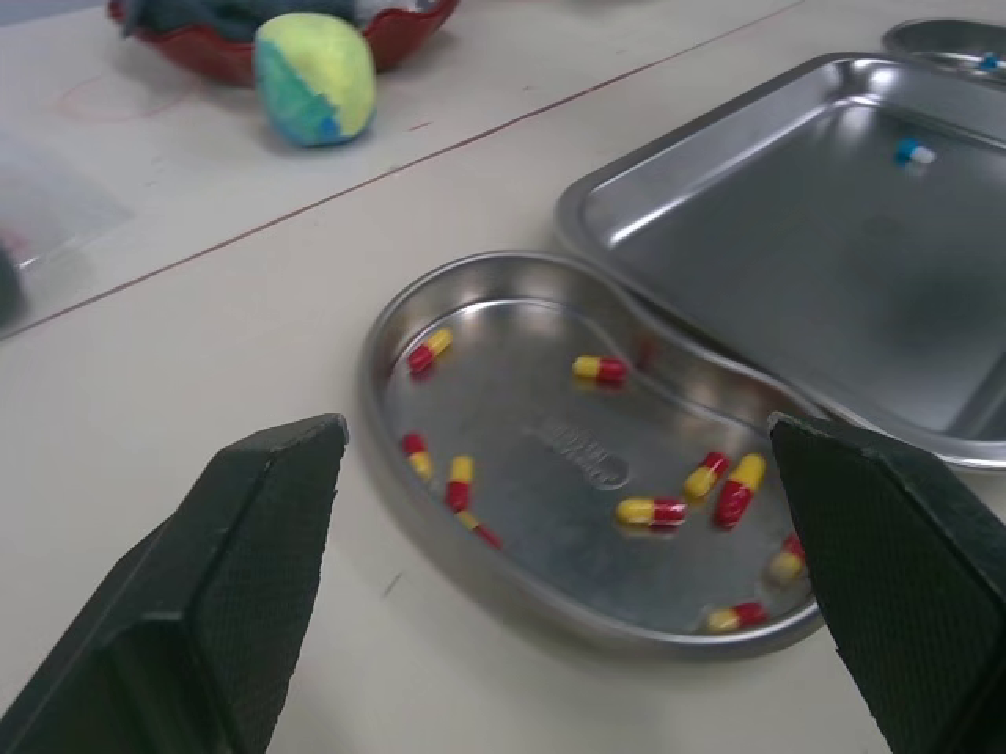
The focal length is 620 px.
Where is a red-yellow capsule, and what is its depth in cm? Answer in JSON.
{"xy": [637, 511], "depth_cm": 19.6}
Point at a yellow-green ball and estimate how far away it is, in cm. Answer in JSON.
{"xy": [312, 58], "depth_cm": 31.7}
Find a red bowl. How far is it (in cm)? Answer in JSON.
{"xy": [396, 32], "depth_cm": 39.4}
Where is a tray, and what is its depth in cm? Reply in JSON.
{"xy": [560, 446], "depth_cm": 21.8}
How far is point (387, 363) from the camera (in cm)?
22.9
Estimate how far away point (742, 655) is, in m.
0.149
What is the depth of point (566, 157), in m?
0.349
